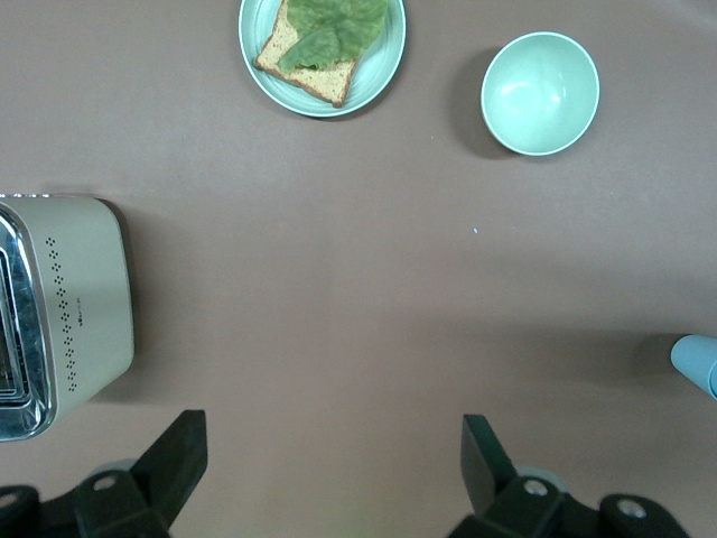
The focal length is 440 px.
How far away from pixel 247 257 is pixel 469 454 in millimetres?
493

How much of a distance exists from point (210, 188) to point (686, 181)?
0.621 metres

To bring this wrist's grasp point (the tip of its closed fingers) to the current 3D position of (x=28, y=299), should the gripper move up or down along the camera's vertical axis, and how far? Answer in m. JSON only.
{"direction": "up", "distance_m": 0.037}

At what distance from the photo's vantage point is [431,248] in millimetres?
580

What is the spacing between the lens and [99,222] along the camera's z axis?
1.735 ft

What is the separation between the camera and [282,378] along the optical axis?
0.615m

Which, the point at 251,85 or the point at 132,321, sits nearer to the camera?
the point at 251,85

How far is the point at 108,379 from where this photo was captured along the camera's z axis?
547 mm

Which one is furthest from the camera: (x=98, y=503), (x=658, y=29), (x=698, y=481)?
(x=698, y=481)

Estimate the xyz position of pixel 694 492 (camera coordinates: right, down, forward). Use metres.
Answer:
(0.488, 0.322, 0.635)

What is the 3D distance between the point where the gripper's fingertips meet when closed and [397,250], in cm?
43.1

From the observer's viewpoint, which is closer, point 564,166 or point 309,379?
point 564,166

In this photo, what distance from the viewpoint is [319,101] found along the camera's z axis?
0.541m

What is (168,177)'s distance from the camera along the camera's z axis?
0.568 m

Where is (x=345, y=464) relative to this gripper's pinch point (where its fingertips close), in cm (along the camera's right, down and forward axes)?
(-1.4, 21.8, 47.2)

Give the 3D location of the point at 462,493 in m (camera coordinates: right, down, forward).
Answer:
(0.149, 0.327, 0.641)

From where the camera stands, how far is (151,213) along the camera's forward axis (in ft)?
1.894

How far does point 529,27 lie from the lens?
20.87 inches

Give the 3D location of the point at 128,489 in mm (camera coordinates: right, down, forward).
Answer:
(-58, 54, 107)

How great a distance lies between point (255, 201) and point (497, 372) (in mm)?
407

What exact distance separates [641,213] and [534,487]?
22.77 inches

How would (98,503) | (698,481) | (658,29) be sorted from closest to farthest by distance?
(98,503)
(658,29)
(698,481)

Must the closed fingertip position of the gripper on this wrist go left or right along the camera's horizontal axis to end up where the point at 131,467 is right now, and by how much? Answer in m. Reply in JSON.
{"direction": "left", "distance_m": 0.052}

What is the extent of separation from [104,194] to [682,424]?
0.865 metres

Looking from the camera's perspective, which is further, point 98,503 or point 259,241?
point 259,241

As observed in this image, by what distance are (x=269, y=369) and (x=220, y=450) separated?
149 millimetres

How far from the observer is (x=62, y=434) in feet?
2.084
